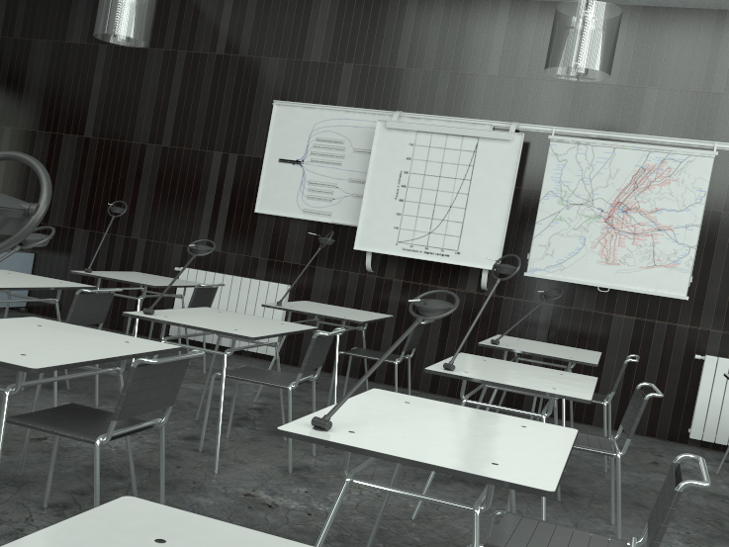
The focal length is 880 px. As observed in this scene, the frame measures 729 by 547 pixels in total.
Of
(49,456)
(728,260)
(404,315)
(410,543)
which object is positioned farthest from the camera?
(404,315)

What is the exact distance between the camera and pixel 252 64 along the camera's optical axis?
25.4 feet

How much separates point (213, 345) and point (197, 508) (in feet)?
14.2

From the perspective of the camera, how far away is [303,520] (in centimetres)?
358

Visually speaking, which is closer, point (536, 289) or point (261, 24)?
point (536, 289)

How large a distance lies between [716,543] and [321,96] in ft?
15.7

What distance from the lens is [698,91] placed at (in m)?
6.69

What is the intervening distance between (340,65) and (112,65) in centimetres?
227

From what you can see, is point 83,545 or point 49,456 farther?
point 49,456

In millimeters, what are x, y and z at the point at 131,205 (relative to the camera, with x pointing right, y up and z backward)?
(-2163, 632, -8034)

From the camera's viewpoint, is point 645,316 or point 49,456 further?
point 645,316

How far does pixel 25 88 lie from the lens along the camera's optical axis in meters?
8.41

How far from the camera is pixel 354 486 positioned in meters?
4.20

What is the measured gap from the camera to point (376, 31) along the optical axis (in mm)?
7439

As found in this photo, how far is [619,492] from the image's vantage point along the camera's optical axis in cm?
382

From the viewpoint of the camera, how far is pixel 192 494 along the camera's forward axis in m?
3.69

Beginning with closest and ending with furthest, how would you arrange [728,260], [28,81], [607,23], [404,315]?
[607,23]
[728,260]
[404,315]
[28,81]

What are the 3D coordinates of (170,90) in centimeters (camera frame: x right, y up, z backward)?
(-178, 168, -796)

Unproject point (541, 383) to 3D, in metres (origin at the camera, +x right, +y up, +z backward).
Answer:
(0.78, -0.48, -3.89)

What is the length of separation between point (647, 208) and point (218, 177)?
3625 millimetres

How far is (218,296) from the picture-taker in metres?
7.67

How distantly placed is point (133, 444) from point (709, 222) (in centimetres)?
456

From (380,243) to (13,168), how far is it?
386 cm
